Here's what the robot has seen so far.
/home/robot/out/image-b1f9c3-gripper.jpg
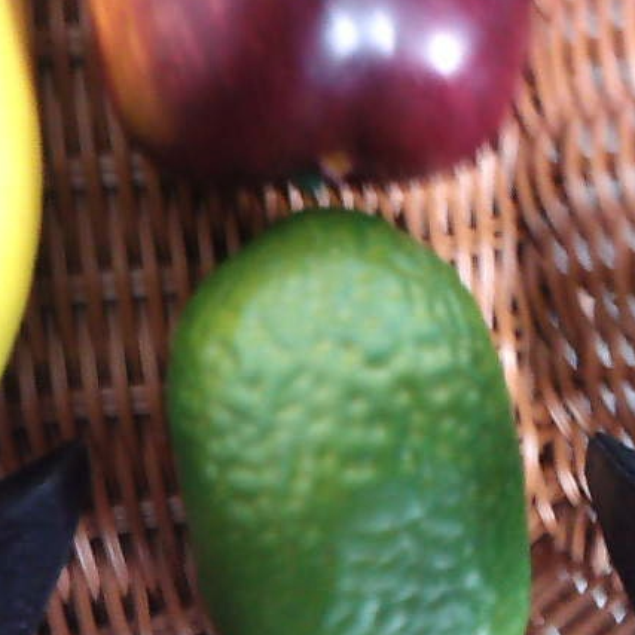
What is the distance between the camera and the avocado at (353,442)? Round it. 0.09 m
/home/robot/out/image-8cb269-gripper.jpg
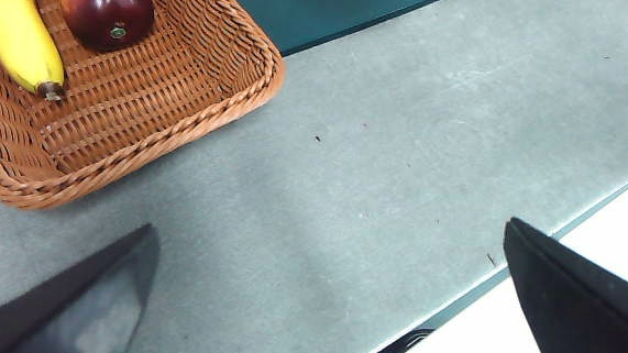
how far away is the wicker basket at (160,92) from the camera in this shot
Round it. 0.39 m
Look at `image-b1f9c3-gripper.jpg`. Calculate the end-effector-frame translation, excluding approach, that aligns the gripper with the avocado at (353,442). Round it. 0.00 m to the right; 0.02 m up
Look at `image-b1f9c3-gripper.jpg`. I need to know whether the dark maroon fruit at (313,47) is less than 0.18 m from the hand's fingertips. Yes
